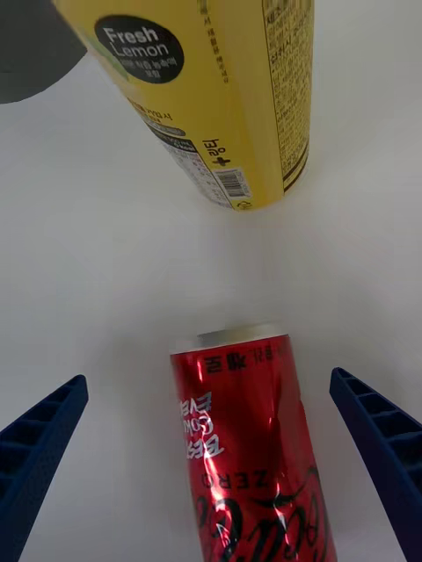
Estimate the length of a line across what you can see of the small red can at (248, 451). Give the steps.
True size ≈ 5.0 cm
Edge pixels: (187, 462), (310, 440)
Size in pixels = √((310 - 187)² + (462 - 440)²) = 125 px
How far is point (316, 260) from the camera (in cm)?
17.3
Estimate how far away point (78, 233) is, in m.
0.210
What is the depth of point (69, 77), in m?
0.226
